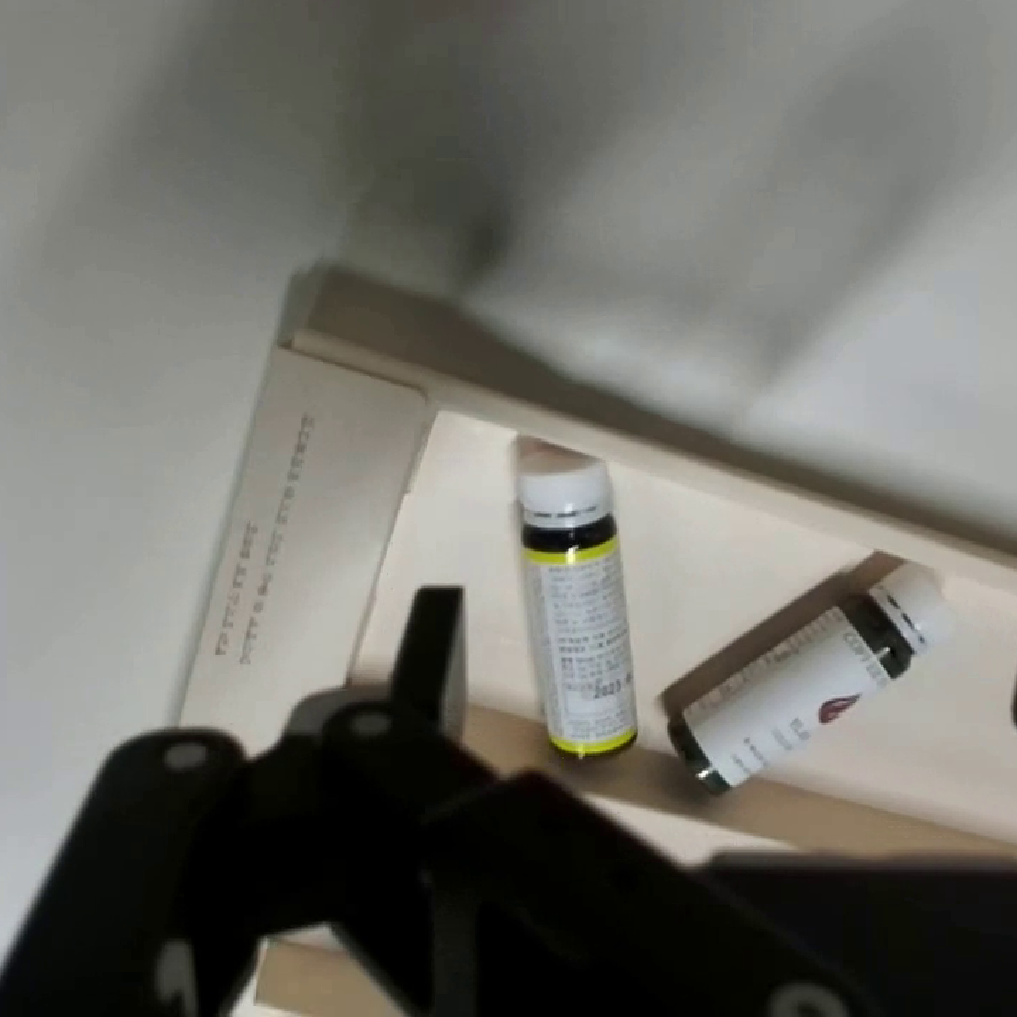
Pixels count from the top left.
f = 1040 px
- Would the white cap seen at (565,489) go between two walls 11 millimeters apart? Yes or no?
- No
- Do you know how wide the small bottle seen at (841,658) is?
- 24 millimeters
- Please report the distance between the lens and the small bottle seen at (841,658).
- 272 millimeters
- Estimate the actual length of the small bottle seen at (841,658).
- 81 millimeters
